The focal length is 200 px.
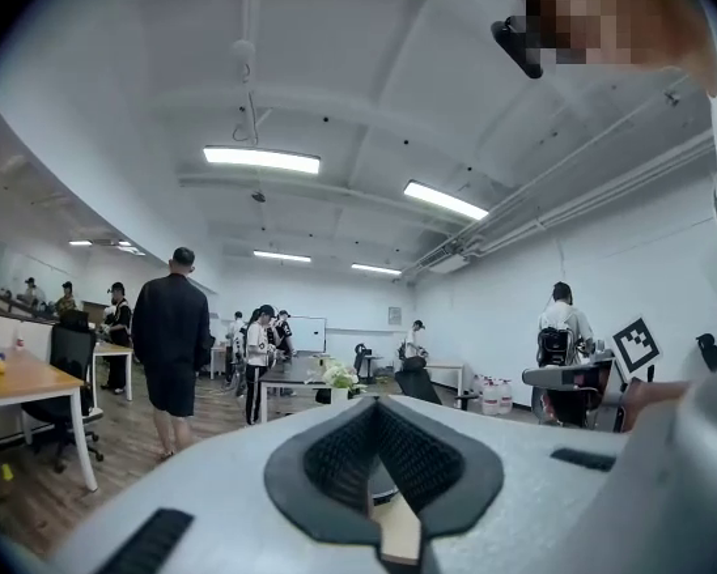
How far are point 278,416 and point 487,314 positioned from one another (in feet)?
13.72

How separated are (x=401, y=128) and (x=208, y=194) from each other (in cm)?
353.4

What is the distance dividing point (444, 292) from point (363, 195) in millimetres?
3309

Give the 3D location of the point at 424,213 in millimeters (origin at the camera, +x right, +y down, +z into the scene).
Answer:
(1271, -1445, 3627)

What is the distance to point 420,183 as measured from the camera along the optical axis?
206.8cm

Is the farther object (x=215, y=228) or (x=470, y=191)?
(x=215, y=228)

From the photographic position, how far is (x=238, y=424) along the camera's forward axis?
2032mm

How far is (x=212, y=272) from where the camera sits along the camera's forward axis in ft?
14.49

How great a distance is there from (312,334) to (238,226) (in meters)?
3.26

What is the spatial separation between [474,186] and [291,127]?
2.95 metres

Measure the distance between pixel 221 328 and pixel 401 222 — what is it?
17.111 ft

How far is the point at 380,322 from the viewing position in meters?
5.89

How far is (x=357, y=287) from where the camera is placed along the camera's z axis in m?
5.99

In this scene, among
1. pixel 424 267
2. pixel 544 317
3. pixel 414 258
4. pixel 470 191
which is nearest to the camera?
pixel 544 317

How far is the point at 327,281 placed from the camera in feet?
19.01

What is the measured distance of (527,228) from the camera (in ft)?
7.59

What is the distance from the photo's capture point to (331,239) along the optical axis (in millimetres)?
4711

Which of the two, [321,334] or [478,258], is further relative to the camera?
[321,334]

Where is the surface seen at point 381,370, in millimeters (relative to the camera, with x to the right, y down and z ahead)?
(652, 2444, 5423)

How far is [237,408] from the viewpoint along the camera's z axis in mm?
2528

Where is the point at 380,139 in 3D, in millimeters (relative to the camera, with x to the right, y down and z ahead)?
(270, -2042, 2380)

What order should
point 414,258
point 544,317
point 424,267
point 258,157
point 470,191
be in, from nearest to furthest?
point 544,317, point 258,157, point 470,191, point 424,267, point 414,258

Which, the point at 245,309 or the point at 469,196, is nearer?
the point at 469,196
